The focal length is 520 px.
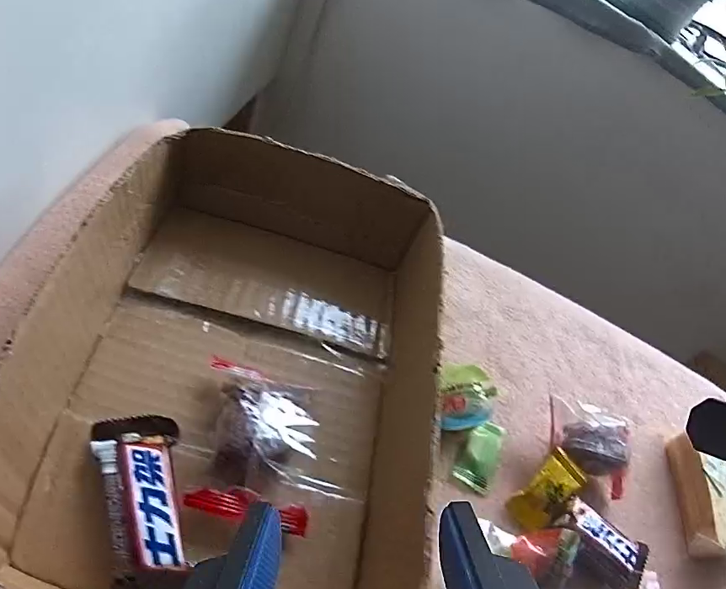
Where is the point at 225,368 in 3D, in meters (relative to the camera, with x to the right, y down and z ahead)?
(-0.067, 0.035, 0.243)

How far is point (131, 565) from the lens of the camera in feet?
0.529

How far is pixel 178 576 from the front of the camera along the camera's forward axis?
168 mm

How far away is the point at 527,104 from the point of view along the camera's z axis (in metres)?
0.706

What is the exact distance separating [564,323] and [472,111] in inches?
18.16

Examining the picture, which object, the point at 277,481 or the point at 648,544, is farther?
the point at 648,544

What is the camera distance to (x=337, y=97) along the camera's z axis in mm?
771

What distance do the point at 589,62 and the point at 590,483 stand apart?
1.941ft

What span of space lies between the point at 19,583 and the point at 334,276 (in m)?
0.244

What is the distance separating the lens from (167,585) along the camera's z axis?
0.167m

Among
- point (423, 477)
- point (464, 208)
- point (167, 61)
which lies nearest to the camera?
point (423, 477)

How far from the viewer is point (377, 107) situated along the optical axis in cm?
76.8

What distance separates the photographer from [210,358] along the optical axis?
0.847 feet

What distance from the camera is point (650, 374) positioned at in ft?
1.272

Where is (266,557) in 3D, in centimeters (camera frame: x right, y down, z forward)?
(-2.0, 5.3, 9.4)

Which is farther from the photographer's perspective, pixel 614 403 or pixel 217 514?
pixel 614 403

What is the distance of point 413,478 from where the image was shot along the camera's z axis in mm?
199

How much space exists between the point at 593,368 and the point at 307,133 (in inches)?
24.52

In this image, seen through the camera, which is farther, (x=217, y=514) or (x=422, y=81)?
(x=422, y=81)

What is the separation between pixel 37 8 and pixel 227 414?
23.7 cm

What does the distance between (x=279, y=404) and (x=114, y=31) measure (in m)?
0.273

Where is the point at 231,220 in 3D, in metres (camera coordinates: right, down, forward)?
(-0.085, -0.049, 0.328)

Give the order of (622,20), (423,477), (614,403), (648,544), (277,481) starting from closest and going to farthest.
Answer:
(423,477) → (277,481) → (648,544) → (614,403) → (622,20)
